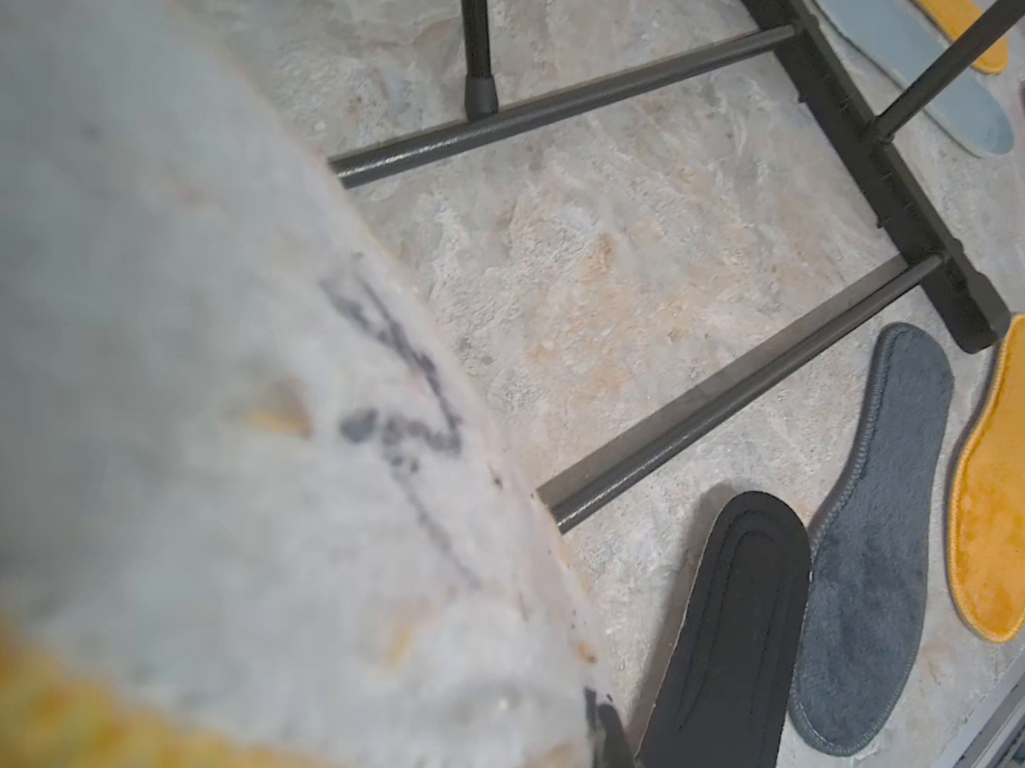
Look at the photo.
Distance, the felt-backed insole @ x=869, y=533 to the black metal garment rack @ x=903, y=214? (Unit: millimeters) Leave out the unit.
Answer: 225
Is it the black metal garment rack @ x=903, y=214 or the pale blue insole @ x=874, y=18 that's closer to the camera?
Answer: black metal garment rack
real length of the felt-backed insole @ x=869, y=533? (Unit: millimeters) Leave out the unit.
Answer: 251
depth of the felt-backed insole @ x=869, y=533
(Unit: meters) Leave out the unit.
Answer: 0.33
